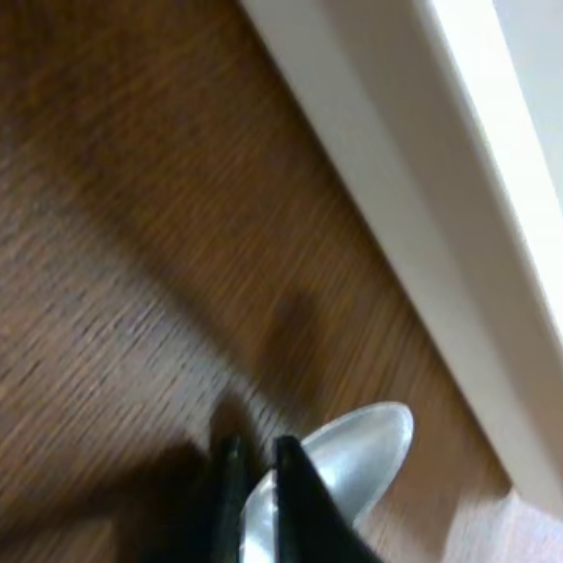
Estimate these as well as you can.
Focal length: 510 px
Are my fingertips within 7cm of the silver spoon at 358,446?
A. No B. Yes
B.
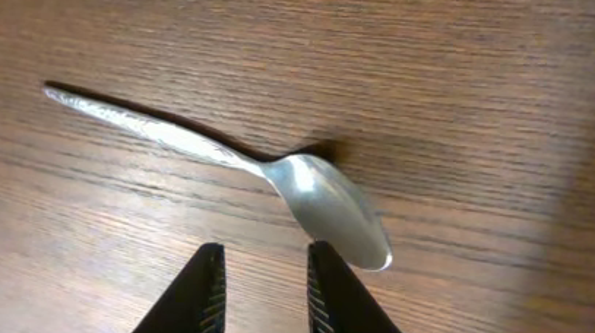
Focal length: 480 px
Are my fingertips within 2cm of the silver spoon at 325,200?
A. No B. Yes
A.
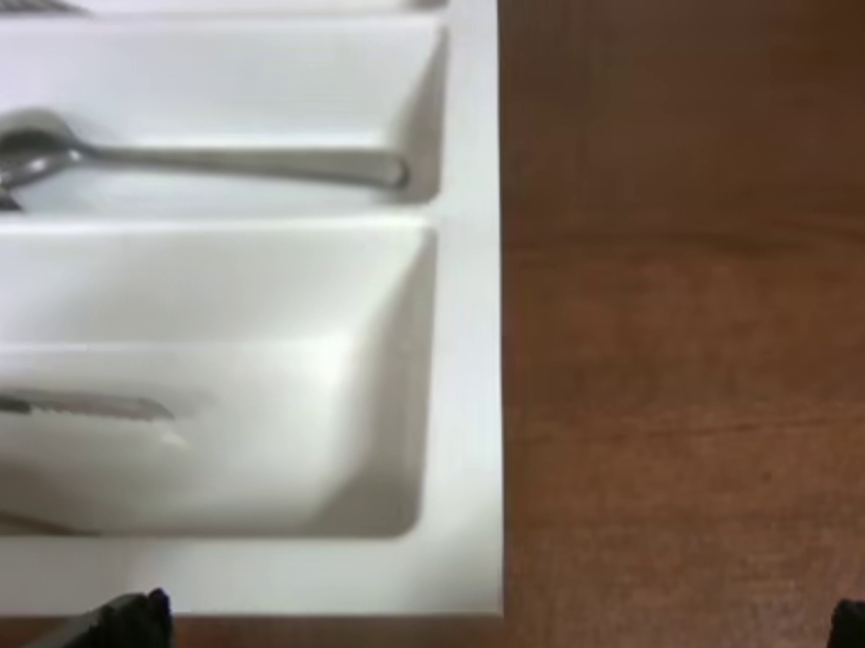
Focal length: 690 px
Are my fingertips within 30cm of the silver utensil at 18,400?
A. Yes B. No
A.
